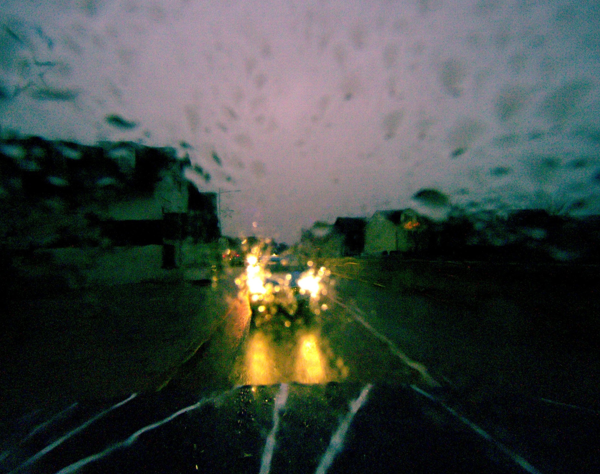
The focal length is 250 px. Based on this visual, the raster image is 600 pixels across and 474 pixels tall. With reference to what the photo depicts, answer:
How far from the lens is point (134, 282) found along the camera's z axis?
1314 centimetres

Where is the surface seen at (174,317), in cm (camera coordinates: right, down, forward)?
(-358, 227, 678)

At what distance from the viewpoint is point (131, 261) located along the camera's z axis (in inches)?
519

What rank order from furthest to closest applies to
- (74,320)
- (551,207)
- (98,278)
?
(551,207), (98,278), (74,320)

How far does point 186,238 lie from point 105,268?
461 cm

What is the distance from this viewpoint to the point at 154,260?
13.4m

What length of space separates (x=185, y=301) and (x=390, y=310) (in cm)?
716

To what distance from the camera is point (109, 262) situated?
510 inches

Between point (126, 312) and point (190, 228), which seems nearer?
point (126, 312)

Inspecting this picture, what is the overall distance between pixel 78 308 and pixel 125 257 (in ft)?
20.8

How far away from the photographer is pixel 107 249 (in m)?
13.0

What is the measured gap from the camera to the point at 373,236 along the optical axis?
51.1 m

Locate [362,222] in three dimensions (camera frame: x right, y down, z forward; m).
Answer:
(15.46, -3.43, 63.91)

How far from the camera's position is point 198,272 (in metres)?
13.8

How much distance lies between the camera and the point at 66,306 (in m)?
7.53

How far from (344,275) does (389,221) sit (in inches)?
1262

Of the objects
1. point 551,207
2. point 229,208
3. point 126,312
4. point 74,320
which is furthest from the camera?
point 229,208

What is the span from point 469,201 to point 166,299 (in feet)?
130

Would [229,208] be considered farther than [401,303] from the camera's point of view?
Yes

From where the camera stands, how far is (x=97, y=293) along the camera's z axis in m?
10.6

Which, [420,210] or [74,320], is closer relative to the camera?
[74,320]

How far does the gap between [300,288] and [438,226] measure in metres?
39.8

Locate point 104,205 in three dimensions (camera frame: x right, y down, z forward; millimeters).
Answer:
(-12861, -2039, 16021)
